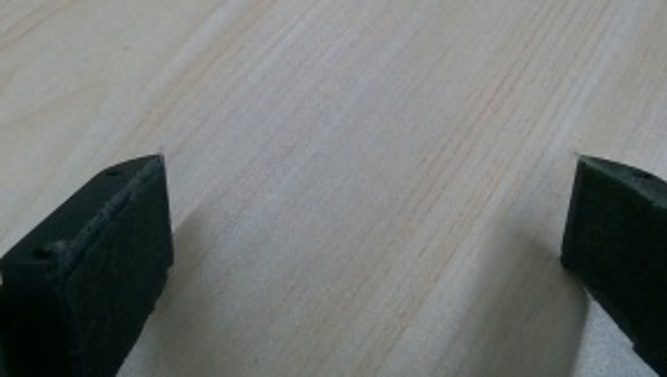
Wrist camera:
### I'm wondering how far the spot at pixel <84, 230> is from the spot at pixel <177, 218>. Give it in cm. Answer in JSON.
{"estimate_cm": 4.1}

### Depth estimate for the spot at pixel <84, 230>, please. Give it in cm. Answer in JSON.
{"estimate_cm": 6.4}

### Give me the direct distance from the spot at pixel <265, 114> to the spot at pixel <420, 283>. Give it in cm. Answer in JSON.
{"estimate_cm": 5.1}

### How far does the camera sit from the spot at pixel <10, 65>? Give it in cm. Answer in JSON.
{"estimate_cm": 12.0}

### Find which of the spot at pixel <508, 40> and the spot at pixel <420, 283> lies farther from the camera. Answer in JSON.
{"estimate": "spot at pixel <508, 40>"}

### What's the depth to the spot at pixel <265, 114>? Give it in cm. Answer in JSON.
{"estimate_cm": 11.6}

